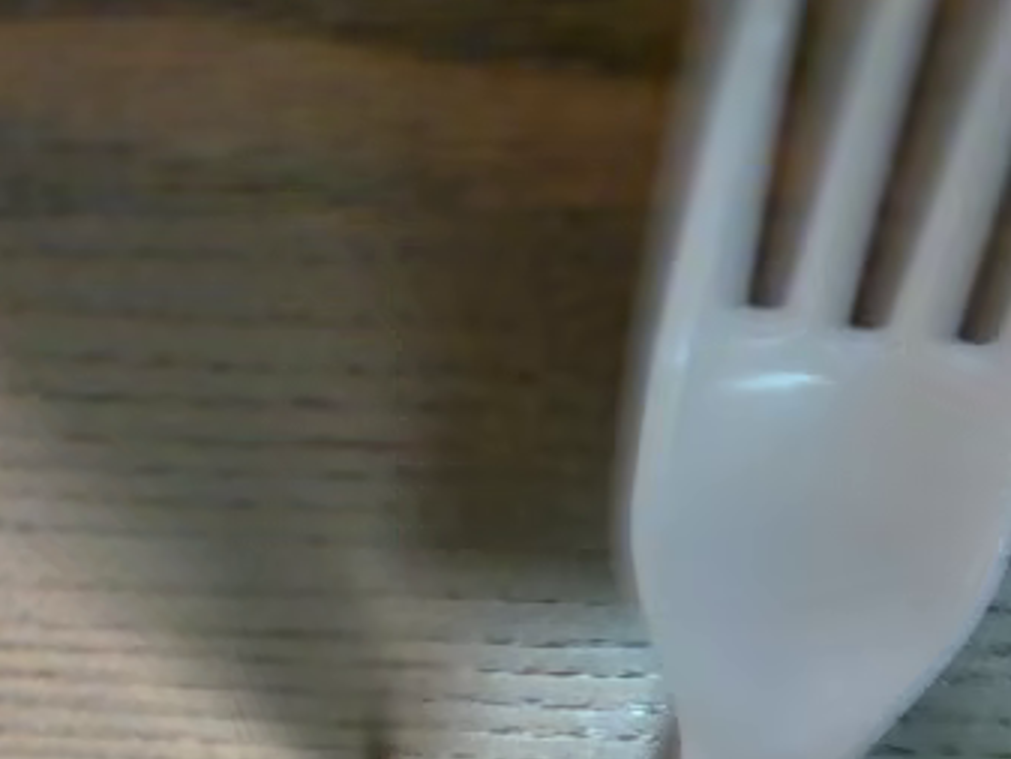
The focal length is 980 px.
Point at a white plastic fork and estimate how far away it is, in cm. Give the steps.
Position in the image: (838, 454)
Edges: (633, 418), (1010, 549)
Size in pixels = sqrt((1010 - 633)^2 + (549 - 418)^2) = 399 px
Actual size: about 2.9 cm
Distance from the camera = focal length * actual size / size in pixels = 980 * 2.9 / 399 = 7.1 cm
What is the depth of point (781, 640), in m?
0.077
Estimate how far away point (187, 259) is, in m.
0.064
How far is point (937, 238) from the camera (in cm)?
5.8
